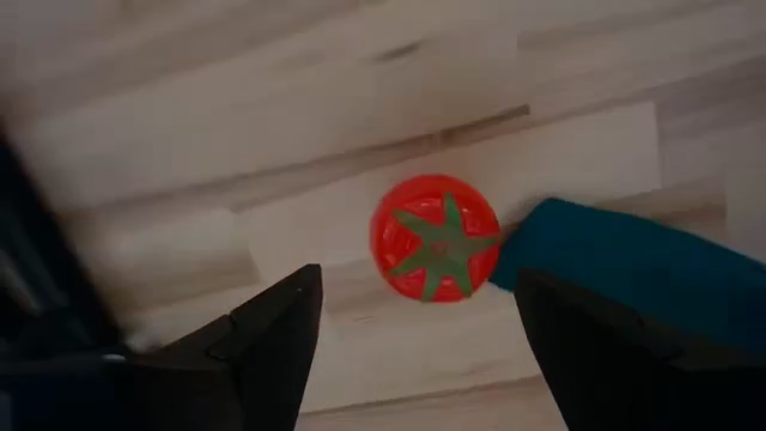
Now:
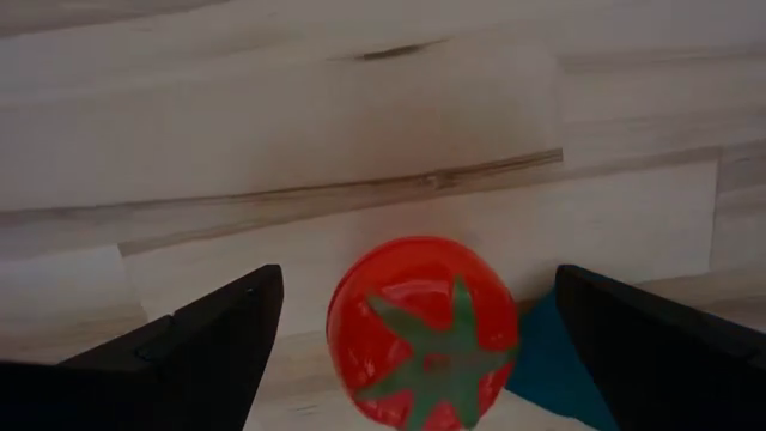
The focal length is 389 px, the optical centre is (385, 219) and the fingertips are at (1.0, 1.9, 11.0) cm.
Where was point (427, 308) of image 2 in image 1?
[429, 214]
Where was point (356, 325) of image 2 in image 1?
[385, 230]
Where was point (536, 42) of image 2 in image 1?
[498, 29]
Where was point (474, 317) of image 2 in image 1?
[460, 216]
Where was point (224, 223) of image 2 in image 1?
[301, 183]
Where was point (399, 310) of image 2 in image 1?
[412, 218]
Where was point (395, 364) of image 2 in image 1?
[411, 252]
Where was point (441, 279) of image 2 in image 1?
[437, 196]
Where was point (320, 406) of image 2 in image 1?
[374, 316]
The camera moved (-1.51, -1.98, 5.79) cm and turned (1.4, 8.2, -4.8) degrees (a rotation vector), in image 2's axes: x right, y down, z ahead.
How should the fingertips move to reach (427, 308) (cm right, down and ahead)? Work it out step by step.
Same point in image 1: (429, 214)
Lens distortion: small
Corrected for the turn = (429, 214) rotated by (-1.4, -8.2, 4.8) degrees = (373, 225)
Parallax in y = 225 - 308 = -83 px
Pixels from centre = 225 - 219 = 6 px
Depth = (focal length * move down - pixels from centre * move ahead) / parallax = (389 * (-1.98) - 6 * 5.79) / (-83) = (-770.22 - 34.74) / (-83) = -804.96 / (-83) = 9.7 cm
Right of the camera = (x - centre x) * depth / focal length = (427 - 385) * 9.7 / 389 = 1.0 cm
Down from the camera = (y - centre y) * depth / focal length = (308 - 219) * 9.7 / 389 = 2.2 cm
Offset = (right, down, depth) - fingertips = (1.0, 2.2, 9.7) - (1.0, 1.9, 11.0) = (0.0, 0.3, -1.3) cm
Is that point where the fingertips would close? yes
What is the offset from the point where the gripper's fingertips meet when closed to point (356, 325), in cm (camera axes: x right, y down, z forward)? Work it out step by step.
Same point in image 1: (385, 230)
Lens distortion: small
Corrected for the turn = (385, 230) rotated by (-1.4, -8.2, 4.8) degrees = (328, 237)
Parallax in y = 237 - 325 = -88 px
Pixels from centre = 237 - 219 = 18 px
Depth = (focal length * move down - pixels from centre * move ahead) / parallax = (389 * (-1.98) - 18 * 5.79) / (-88) = (-770.22 - 104.22) / (-88) = -874.44 / (-88) = 9.9 cm
Right of the camera = (x - centre x) * depth / focal length = (356 - 385) * 9.9 / 389 = -0.7 cm
Down from the camera = (y - centre y) * depth / focal length = (325 - 219) * 9.9 / 389 = 2.7 cm
Offset = (right, down, depth) - fingertips = (-0.7, 2.7, 9.9) - (1.0, 1.9, 11.0) = (-1.7, 0.8, -1.1) cm
Is that point where the fingertips would close? yes
